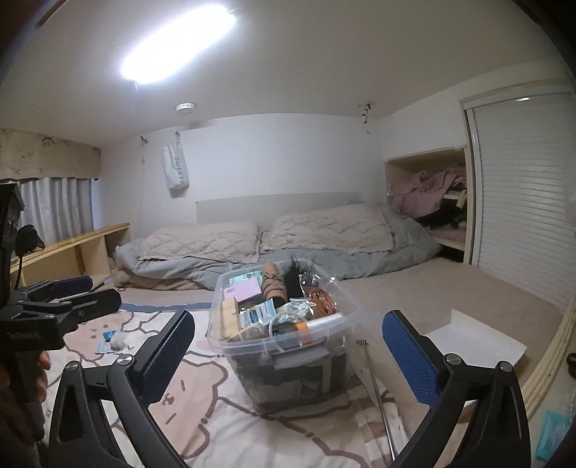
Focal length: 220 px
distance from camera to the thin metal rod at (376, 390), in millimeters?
The thin metal rod at (376, 390) sits about 353 mm away.
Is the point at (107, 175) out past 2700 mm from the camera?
nope
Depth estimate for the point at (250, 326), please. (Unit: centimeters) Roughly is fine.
The point at (250, 326) sits about 34 cm away.
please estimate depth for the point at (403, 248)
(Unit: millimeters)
It's 1050 mm away.
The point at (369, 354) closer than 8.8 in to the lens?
nope
